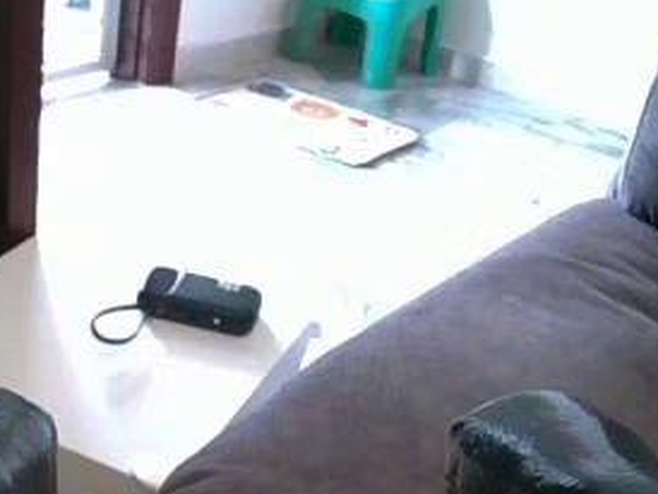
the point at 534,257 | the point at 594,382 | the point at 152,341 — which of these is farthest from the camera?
the point at 152,341

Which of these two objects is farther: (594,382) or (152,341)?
(152,341)

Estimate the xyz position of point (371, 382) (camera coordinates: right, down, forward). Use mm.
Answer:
(22, 74, 529)

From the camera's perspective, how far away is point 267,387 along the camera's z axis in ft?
3.013

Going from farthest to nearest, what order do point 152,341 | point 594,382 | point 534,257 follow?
point 152,341, point 534,257, point 594,382

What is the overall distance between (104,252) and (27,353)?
222mm

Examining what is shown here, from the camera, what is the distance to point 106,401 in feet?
2.707

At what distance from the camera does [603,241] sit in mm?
804

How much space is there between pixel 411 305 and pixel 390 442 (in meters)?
0.197

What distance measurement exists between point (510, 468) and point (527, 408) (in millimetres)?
11

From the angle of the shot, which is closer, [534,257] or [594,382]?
[594,382]

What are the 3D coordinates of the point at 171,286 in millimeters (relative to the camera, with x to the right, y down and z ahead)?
(-161, 40, 980)

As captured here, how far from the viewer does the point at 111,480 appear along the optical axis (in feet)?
2.484

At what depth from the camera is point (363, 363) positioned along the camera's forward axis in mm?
553

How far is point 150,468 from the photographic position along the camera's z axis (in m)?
0.758

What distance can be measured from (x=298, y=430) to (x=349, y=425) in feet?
0.084

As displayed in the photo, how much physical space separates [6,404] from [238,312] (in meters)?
0.877

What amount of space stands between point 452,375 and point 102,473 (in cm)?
34.6

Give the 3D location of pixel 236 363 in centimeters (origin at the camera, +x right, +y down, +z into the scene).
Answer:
(-8.9, 11.1, 92.1)

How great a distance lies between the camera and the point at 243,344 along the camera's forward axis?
95.5 cm

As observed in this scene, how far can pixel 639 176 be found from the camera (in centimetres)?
86.1

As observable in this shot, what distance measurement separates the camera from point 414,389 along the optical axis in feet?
1.720
